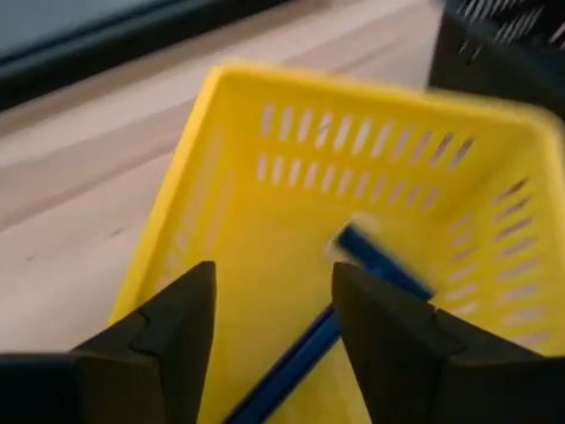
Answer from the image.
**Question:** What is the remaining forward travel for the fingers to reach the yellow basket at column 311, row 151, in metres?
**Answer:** Approx. 0.051 m

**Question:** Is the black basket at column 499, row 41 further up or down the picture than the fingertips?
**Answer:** Up

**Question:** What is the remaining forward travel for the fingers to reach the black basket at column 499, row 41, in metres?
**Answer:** Approx. 0.065 m

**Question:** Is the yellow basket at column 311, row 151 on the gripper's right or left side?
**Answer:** Right

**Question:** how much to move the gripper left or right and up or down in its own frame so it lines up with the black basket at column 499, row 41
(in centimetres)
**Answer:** Right: 9.0 cm; up: 6.9 cm

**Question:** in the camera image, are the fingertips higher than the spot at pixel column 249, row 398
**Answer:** Yes

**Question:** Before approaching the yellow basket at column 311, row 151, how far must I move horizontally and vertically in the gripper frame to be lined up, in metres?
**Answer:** Right: 0.016 m; up: 0.028 m

